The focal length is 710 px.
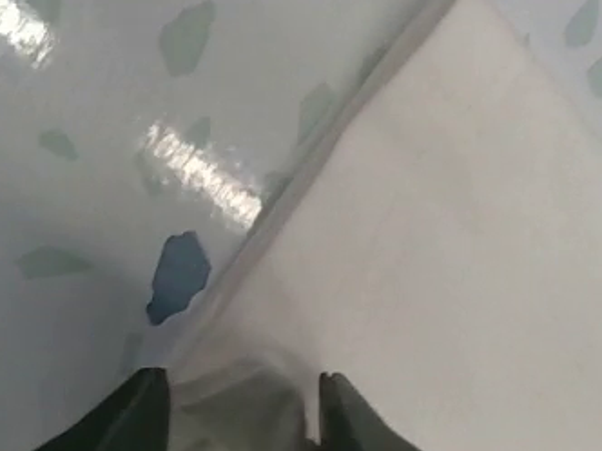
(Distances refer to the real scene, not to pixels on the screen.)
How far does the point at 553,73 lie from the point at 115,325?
0.126m

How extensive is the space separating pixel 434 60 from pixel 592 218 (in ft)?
0.213

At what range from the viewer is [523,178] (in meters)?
0.184

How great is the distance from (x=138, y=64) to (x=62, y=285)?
5.0cm

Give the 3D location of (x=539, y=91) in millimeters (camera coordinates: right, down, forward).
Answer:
(61, -34, 183)

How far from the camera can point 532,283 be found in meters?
0.189

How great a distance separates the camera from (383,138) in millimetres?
168

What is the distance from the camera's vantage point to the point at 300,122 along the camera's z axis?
6.44 inches

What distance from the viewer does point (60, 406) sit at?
15.1cm

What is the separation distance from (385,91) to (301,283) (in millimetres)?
48

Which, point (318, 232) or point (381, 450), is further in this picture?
point (318, 232)

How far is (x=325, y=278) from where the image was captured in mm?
168

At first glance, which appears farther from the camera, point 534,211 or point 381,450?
point 534,211

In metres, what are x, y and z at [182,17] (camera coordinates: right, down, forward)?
(-0.025, -0.044, 0.152)

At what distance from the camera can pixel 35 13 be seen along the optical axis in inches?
5.60

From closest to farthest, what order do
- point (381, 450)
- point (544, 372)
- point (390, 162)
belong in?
point (381, 450)
point (390, 162)
point (544, 372)

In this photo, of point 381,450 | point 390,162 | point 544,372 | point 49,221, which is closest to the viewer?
point 381,450

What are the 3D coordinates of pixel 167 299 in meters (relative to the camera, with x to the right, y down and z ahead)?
(-0.030, 0.017, 0.157)

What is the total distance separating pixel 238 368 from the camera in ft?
0.536

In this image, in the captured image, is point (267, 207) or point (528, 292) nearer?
point (267, 207)

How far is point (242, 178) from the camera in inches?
6.31

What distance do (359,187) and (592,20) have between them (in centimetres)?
7.9
